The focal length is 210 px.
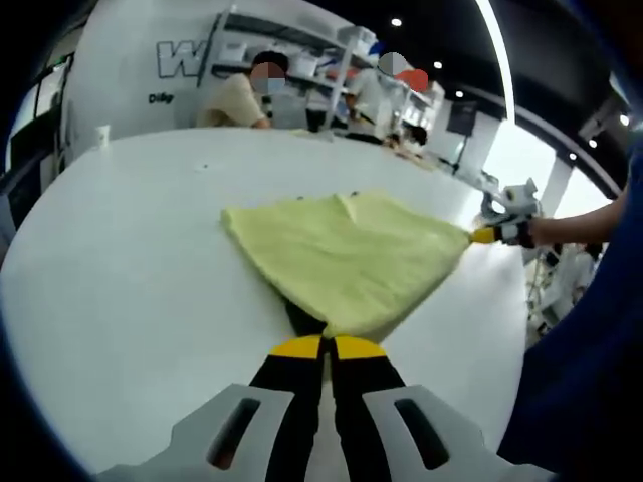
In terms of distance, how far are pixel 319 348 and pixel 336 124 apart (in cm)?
309.9

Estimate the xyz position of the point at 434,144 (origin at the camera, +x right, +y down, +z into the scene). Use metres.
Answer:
(2.557, -2.331, 4.230)

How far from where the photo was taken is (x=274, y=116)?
5.314 feet

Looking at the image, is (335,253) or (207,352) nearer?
(207,352)

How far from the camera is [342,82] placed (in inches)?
81.78

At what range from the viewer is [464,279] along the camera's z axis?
275 mm

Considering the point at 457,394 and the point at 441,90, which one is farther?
the point at 441,90

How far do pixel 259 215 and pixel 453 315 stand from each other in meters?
0.259

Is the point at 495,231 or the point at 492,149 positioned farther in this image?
the point at 492,149

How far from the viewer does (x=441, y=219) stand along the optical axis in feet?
1.530

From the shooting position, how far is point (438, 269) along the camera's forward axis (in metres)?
0.259

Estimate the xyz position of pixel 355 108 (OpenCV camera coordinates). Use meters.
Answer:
(0.223, -1.045, 1.434)

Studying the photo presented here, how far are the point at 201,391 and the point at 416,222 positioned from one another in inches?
15.11

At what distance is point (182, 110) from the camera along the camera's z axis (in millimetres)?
988

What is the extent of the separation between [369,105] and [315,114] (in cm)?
130.4

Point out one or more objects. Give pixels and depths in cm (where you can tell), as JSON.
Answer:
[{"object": "yellow garment", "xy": [347, 261], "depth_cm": 20.8}, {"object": "white table", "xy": [131, 291]}]

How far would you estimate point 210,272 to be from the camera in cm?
17.5

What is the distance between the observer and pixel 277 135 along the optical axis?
84.1 cm
